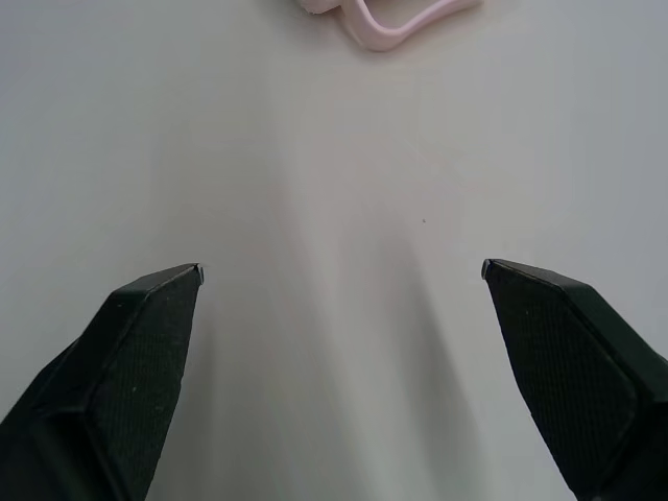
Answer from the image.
Q: What depth does the camera see the surface at (176, 320) at?
A: Somewhere near 8.5 cm.
Q: Where along the depth axis is the surface at (438, 413), counting from the camera?
A: Close to 13.1 cm.
Q: How far is the surface at (385, 325) from where the picture was taken?
A: 14.0 cm or so.
Q: Is the surface at (367, 193) more remote from the camera than the surface at (308, 338)? (yes/no)
A: Yes.
Q: Out of the surface at (531, 285) and the surface at (313, 309), which is closer in?
A: Looks like the surface at (531, 285).
